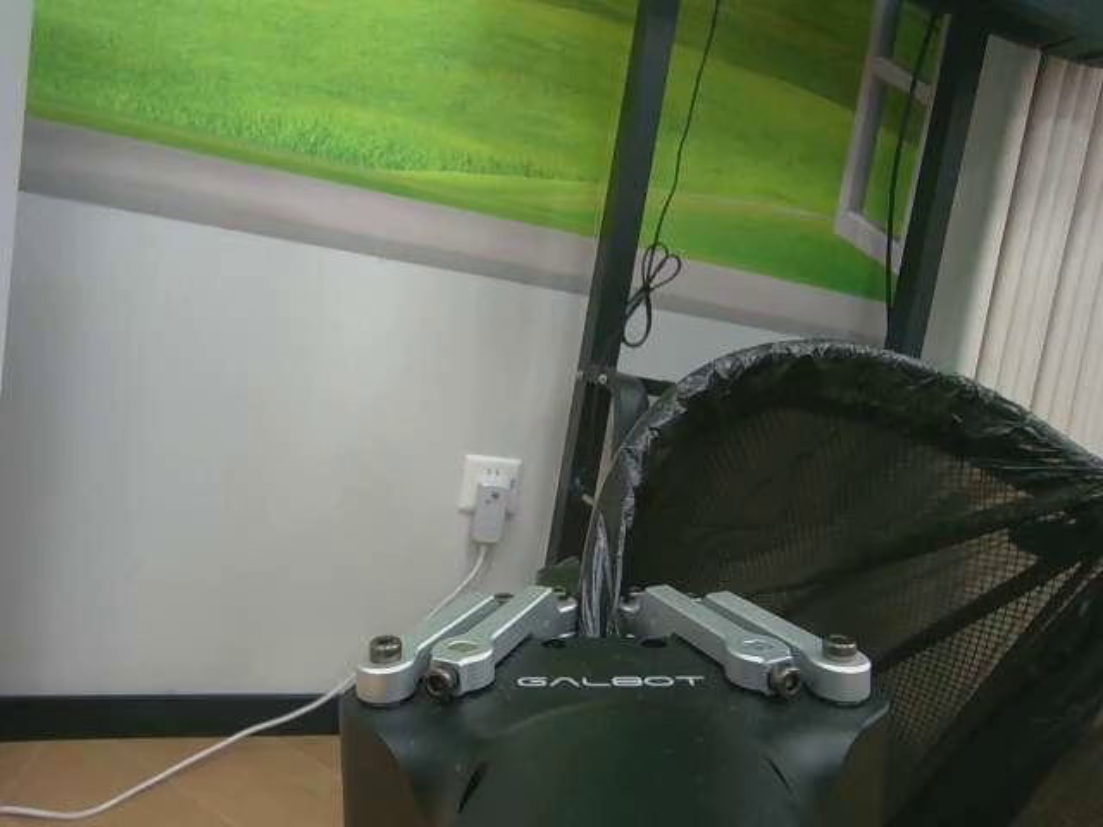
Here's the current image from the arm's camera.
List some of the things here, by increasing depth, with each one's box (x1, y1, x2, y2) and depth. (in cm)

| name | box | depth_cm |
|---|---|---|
| white power adapter | [470, 479, 510, 546] | 98.5 |
| white wall outlet | [458, 455, 522, 513] | 99.9 |
| black metal frame | [546, 0, 988, 565] | 101.5 |
| black cable | [622, 0, 720, 348] | 103.7 |
| white vertical blind | [941, 55, 1103, 451] | 110.2 |

